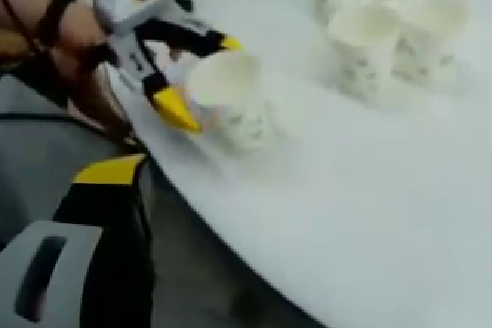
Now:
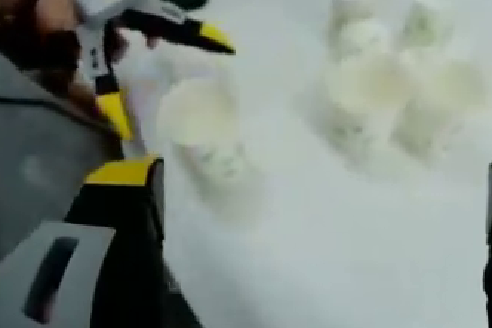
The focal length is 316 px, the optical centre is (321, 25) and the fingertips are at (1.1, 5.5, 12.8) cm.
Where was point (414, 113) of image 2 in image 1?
[406, 50]
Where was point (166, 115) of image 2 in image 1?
[195, 85]
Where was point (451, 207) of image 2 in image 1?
[457, 121]
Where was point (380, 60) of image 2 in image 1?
[366, 6]
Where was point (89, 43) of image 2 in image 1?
[125, 50]
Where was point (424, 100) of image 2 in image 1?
[412, 31]
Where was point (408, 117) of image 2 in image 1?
[402, 56]
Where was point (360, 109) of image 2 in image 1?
[361, 41]
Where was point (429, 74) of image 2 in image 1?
[411, 10]
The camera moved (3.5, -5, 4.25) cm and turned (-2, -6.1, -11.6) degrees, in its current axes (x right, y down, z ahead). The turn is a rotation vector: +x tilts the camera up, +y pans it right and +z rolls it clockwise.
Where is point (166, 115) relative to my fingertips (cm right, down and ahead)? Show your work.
Same point in image 1: (195, 85)
Lens distortion: too large to triangulate
Depth by eye: about 22.5 cm
Right of the camera: about -12.5 cm
Down from the camera: about 7.2 cm
Offset = (right, down, depth) - fingertips = (-12.5, 7.2, 22.5) - (1.1, 5.5, 12.8) = (-13.6, 1.7, 9.7) cm
Is that point where the fingertips would close? no
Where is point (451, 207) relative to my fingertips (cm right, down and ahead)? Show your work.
Same point in image 1: (457, 121)
Lens distortion: too large to triangulate
Depth by eye: about 23.4 cm
Right of the camera: about 11.7 cm
Down from the camera: about 16.4 cm
Offset = (right, down, depth) - fingertips = (11.7, 16.4, 23.4) - (1.1, 5.5, 12.8) = (10.6, 10.9, 10.6) cm
Is that point where the fingertips would close? no
